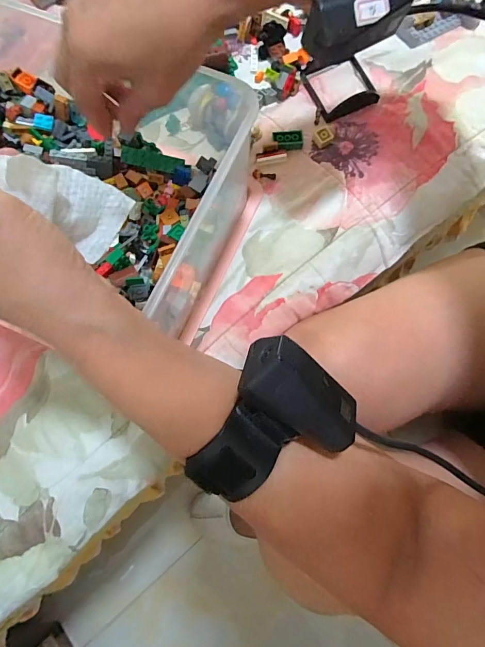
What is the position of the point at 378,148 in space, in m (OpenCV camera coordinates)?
(0.143, -0.184, 0.400)

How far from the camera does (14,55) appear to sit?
18.01 inches

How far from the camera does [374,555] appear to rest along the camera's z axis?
0.20 m

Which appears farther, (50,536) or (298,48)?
(298,48)

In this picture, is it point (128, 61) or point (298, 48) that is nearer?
point (128, 61)

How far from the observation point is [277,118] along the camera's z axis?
417mm

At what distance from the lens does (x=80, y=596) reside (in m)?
0.71

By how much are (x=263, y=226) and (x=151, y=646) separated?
2.486 ft

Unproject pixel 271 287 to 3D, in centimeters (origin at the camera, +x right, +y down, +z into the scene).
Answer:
(2.7, -3.4, 35.7)

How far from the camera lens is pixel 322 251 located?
0.37 m

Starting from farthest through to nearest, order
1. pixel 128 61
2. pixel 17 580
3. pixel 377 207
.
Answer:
pixel 377 207
pixel 17 580
pixel 128 61

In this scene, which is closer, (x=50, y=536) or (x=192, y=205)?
(x=50, y=536)

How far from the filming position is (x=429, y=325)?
12.84 inches

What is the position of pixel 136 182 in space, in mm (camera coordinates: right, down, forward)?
(-107, -142, 385)

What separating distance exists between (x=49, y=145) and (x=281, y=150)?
0.745 ft

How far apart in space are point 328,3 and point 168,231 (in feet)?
0.67

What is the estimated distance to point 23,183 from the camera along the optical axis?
207 mm

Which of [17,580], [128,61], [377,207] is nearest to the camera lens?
[128,61]

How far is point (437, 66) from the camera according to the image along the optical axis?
43.2cm

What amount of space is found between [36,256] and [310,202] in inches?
10.89

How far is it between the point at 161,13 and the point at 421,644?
0.38 m

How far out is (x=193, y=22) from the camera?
9.09 inches

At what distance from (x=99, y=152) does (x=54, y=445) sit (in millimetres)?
273
